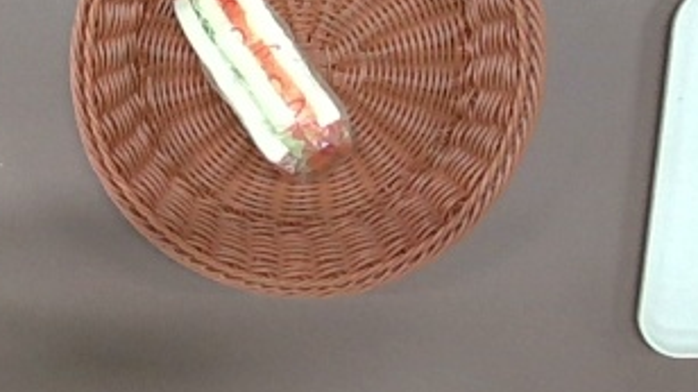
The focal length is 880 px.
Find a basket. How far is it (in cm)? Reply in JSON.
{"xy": [447, 168], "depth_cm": 58.7}
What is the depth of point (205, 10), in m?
0.541
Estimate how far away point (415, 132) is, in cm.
59.5
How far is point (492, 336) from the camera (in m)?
0.643
